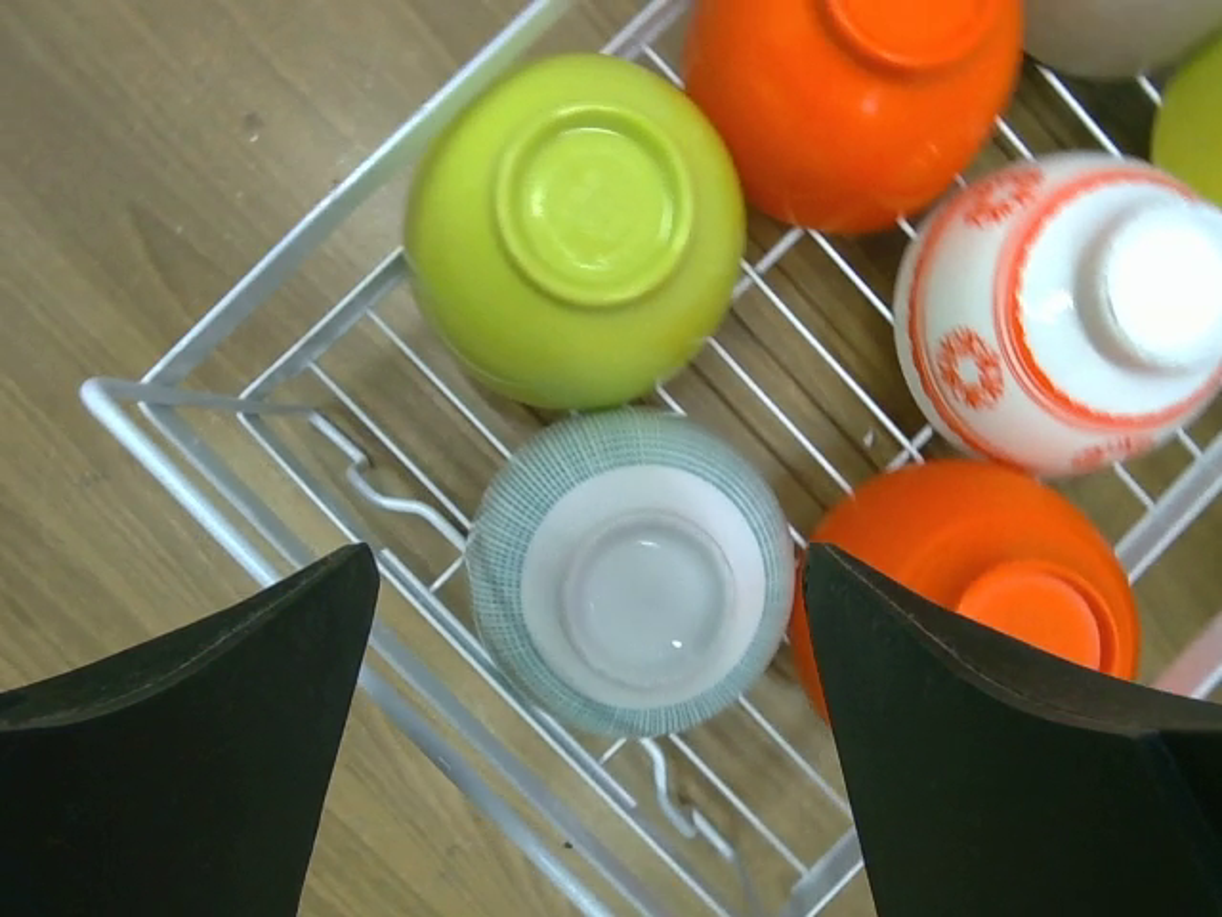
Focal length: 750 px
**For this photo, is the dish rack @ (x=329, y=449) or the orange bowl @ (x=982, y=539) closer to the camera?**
The orange bowl

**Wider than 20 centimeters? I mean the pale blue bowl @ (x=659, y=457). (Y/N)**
N

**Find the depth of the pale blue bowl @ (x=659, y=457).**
22.3 centimeters

